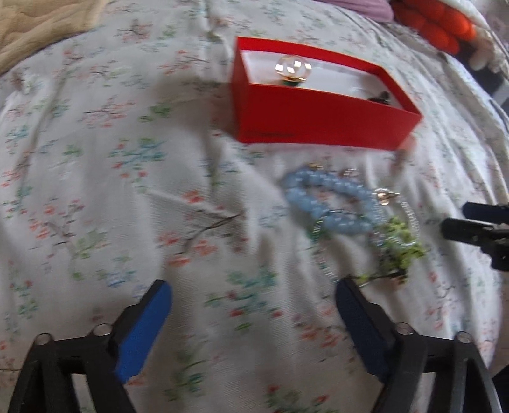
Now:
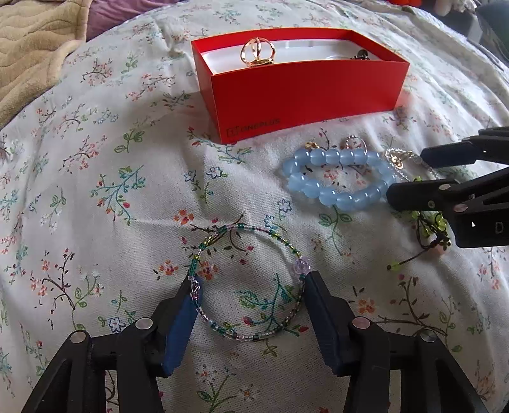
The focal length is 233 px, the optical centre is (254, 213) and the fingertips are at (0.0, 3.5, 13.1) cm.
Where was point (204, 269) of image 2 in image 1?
[202, 246]
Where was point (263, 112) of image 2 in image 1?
[283, 126]
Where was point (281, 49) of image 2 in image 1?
[313, 68]
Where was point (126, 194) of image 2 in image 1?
[144, 164]
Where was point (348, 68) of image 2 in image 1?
[367, 108]
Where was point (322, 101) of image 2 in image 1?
[335, 130]
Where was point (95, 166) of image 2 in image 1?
[117, 129]
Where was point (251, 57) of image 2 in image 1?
[285, 72]
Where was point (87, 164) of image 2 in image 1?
[110, 124]
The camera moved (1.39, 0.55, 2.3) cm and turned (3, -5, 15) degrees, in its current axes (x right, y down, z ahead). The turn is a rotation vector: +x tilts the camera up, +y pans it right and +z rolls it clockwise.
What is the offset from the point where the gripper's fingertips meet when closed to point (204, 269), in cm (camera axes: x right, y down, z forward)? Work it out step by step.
Match in image 1: (202, 246)
Lens distortion: small
Without the rotation = (202, 246) rotated by (-3, 5, -15) degrees = (234, 268)
Disparity in x = 234 - 204 = 30 px
Pixels from centre = 234 - 254 = -20 px
Depth = (focal length * move right - pixels from centre * move ahead) / disparity = (233 * 1.39 - (-20) * 2.3) / 30 = (323.87 - (-46)) / 30 = 369.87 / 30 = 12.3 cm
Right of the camera: about -2.8 cm
Down from the camera: about 3.1 cm
Offset = (right, down, depth) - fingertips = (-2.8, 3.1, 12.3) - (0.0, 3.5, 13.1) = (-2.8, -0.4, -0.8) cm
Is that point where the fingertips would close? maybe
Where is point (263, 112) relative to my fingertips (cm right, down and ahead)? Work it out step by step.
Match in image 1: (283, 126)
Lens distortion: too large to triangulate
Estimated depth: about 15.3 cm
Right of the camera: about 0.6 cm
Down from the camera: about -7.1 cm
Offset = (right, down, depth) - fingertips = (0.6, -7.1, 15.3) - (0.0, 3.5, 13.1) = (0.6, -10.6, 2.2) cm
Is that point where the fingertips would close? no
